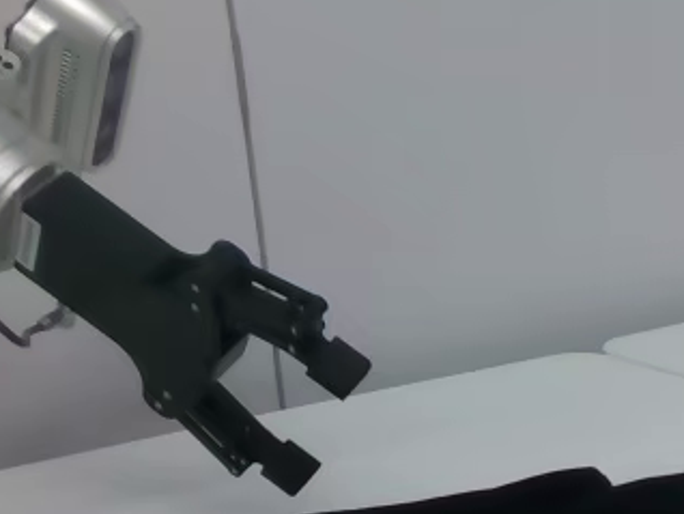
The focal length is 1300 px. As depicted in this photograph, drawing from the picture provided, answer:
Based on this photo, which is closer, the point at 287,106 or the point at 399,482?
the point at 399,482

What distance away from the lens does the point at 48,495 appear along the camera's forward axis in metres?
0.672

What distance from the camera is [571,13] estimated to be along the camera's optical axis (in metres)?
0.894

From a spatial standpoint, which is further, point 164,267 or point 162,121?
point 162,121

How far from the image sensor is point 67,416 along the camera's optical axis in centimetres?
82.5

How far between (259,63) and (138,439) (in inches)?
9.83

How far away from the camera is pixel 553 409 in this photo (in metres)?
0.733

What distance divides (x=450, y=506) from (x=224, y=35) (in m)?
0.370

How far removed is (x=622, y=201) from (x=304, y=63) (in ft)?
0.835

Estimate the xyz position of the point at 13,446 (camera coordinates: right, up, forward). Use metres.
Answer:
(-0.200, -0.117, 0.816)

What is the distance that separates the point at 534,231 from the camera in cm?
91.1

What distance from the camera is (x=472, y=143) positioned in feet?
2.910

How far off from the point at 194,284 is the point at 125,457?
232 millimetres

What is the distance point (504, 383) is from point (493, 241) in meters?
0.136

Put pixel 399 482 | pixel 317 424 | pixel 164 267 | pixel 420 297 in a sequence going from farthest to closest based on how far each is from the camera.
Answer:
1. pixel 420 297
2. pixel 317 424
3. pixel 399 482
4. pixel 164 267

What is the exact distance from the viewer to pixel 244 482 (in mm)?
658

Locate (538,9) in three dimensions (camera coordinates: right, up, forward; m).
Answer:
(0.133, 0.167, 0.886)

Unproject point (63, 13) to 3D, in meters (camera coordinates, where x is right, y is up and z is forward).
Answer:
(-0.116, 0.101, 0.571)

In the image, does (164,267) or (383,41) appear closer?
(164,267)

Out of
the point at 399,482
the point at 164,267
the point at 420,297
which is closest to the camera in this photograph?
the point at 164,267

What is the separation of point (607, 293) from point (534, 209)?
0.289 feet

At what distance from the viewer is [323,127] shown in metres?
0.853

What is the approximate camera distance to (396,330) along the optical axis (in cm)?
89.0
